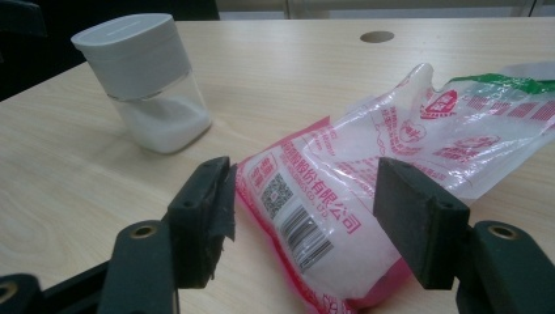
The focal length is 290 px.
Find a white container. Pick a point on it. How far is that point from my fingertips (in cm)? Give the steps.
Where the fingertips would meet: pixel (299, 173), depth: about 11.2 cm
White container: pixel (131, 49), depth: about 22.1 cm
Forward = object depth - fingertip depth = 22.1 - 11.2 = 10.9 cm
Right of the fingertips: about -12.3 cm
Down from the fingertips: about -9.1 cm
Total distance = sqrt(forward^2 + right^2 + down^2) = sqrt(10.9^2 + (-12.3)^2 + (-9.1)^2) = 18.8 cm
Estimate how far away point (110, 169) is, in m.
0.290
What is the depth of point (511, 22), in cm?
38.7
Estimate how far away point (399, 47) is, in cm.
38.9
